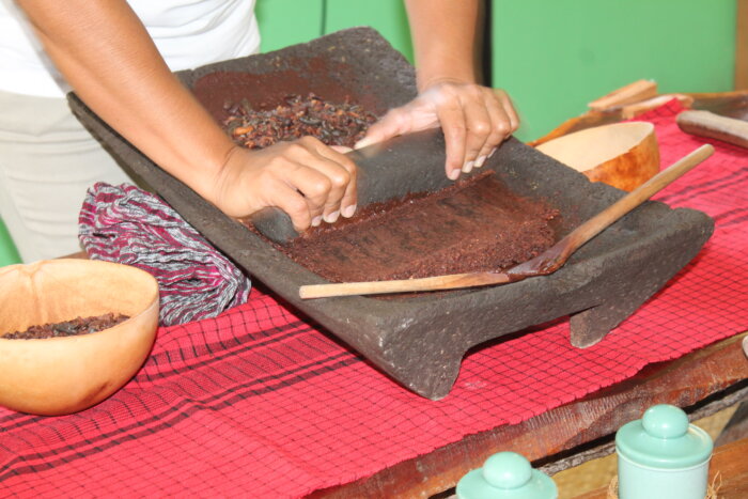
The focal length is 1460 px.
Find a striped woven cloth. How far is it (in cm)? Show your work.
Location: (159, 252)
Opposite edges: (87, 197), (232, 306)
Size in the image = sqrt((232 - 87)^2 + (306 - 197)^2) = 181 px
Actual size: about 18.3 cm
Distance from the camera = focal length * actual size / size in the image = 1460 * 18.3 / 181 = 147.6 cm
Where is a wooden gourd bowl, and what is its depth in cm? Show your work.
Location: (609, 153)
Opposite edges: (536, 147), (658, 156)
Size in the image = sqrt((658 - 536)^2 + (156 - 147)^2) = 122 px
Actual size: about 14.0 cm
Distance from the camera = focal length * actual size / size in the image = 1460 * 14.0 / 122 = 167.5 cm
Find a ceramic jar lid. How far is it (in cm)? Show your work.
Location: (664, 439)
Opposite edges: (616, 435), (713, 445)
Size in the image = sqrt((713 - 616)^2 + (445 - 435)^2) = 98 px
Actual size: about 7.1 cm
Distance from the camera = focal length * actual size / size in the image = 1460 * 7.1 / 98 = 105.8 cm
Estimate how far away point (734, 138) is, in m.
1.746
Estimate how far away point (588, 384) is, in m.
1.280
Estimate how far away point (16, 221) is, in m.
1.680
